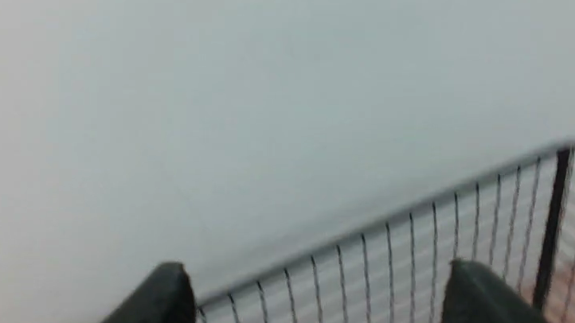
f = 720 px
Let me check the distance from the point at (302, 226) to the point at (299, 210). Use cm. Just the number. 1.4
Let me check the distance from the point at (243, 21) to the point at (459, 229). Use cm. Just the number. 26.7
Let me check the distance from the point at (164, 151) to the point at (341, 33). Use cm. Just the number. 11.1
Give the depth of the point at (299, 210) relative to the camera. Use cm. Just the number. 43.9
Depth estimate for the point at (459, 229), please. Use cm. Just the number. 53.4
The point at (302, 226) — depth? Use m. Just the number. 0.448
